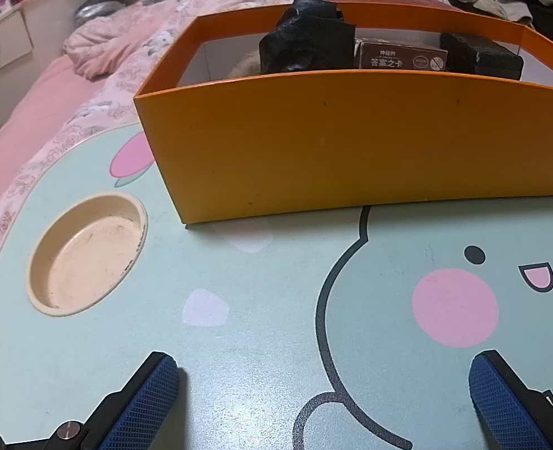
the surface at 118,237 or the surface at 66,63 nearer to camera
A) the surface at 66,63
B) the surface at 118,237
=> B
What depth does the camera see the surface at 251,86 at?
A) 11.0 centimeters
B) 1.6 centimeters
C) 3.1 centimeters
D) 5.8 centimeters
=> A
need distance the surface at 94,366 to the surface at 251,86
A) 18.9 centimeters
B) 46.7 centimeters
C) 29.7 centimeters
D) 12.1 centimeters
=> D
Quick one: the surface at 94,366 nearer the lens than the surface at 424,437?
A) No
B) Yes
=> A
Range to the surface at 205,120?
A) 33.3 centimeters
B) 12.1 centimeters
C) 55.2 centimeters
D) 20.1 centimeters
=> B
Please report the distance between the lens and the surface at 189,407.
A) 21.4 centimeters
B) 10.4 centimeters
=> B
